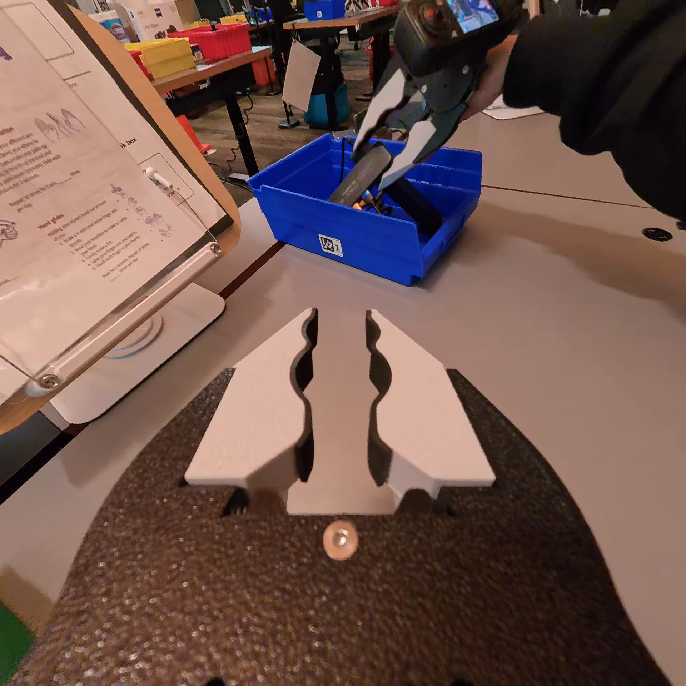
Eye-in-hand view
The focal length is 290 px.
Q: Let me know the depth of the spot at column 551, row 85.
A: 25.9 centimetres
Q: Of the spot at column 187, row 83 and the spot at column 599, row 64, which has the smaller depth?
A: The spot at column 599, row 64
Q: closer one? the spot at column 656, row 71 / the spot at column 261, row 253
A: The spot at column 656, row 71
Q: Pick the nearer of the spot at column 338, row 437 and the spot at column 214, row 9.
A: The spot at column 338, row 437
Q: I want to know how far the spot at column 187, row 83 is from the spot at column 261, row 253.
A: 151.5 centimetres
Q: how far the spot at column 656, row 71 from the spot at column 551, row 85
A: 7.1 centimetres
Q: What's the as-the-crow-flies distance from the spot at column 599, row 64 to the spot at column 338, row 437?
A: 38.1 centimetres
